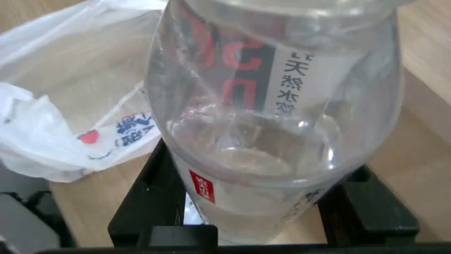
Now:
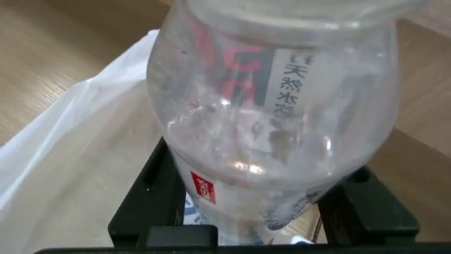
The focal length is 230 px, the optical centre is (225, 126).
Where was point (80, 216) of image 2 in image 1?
[72, 98]
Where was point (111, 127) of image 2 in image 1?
[118, 54]
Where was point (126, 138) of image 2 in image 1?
[124, 64]
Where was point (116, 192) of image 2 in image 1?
[101, 93]
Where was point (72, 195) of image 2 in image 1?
[73, 84]
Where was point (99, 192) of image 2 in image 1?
[90, 89]
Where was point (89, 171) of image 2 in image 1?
[91, 74]
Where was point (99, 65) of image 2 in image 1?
hidden
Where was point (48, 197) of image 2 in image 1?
[58, 79]
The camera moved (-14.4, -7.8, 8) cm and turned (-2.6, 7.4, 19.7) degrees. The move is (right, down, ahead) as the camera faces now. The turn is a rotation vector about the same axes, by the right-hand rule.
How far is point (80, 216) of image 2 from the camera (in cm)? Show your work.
Same point in image 1: (72, 98)
Lens distortion: small
Without the rotation = (72, 98) rotated by (2.6, -7.4, -19.7) degrees = (23, 149)
Disparity in y = 149 − 216 = -67 px
Pixels from centre = 149 − 126 = 23 px
Depth = (focal length × move down − pixels from centre × move ahead) / disparity = (230 × (-7.8) − 23 × 8) / (-67) = (-1794 − 184) / (-67) = -1978 / (-67) = 29.5 cm
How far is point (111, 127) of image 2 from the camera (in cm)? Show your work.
Same point in image 1: (118, 54)
Lens distortion: small
Without the rotation = (118, 54) rotated by (2.6, -7.4, -19.7) degrees = (56, 86)
Disparity in x = 56 − 111 = -55 px
Pixels from centre = 56 − 225 = -169 px
Depth = (focal length × move right − pixels from centre × move ahead) / disparity = (230 × (-14.4) − (-169) × 8) / (-55) = (-3312 − (-1352)) / (-55) = -1960 / (-55) = 35.6 cm
